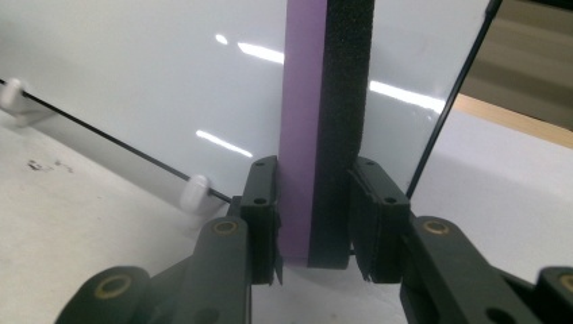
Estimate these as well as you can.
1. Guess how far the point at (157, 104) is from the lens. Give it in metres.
0.181 m
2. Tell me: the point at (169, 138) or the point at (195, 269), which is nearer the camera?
the point at (195, 269)
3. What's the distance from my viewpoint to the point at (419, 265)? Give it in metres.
0.062 m
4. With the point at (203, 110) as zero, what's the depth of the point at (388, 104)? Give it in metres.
-0.025 m
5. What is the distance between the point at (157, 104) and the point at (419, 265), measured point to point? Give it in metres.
0.170 m
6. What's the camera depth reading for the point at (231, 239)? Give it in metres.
0.064 m
